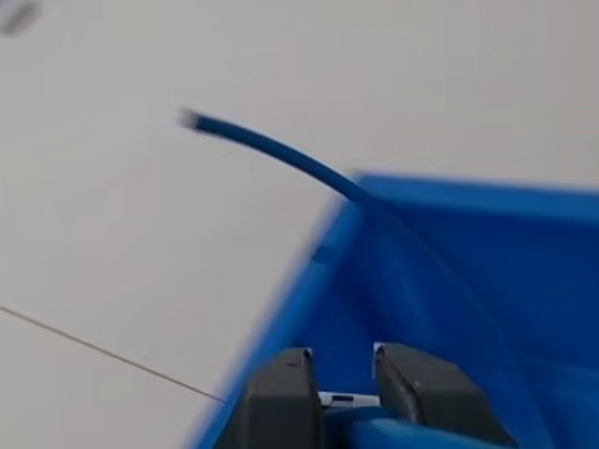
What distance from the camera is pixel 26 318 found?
428 mm

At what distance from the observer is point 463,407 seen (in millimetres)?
76

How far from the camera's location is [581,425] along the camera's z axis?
0.232 m

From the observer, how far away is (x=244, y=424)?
0.234ft

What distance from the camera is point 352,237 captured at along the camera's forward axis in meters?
0.223

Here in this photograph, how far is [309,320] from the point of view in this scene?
0.213 metres

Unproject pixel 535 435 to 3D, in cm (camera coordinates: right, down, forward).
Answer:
(7.5, 6.7, 22.9)

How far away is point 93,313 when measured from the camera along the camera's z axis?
0.405 metres

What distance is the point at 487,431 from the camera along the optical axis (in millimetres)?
72

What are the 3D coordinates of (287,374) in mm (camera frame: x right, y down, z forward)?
(-1, 17, 83)

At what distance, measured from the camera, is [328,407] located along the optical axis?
94 millimetres

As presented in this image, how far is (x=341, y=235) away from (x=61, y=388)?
0.218 metres

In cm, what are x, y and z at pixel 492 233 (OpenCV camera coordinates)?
(5.6, 0.3, 21.5)
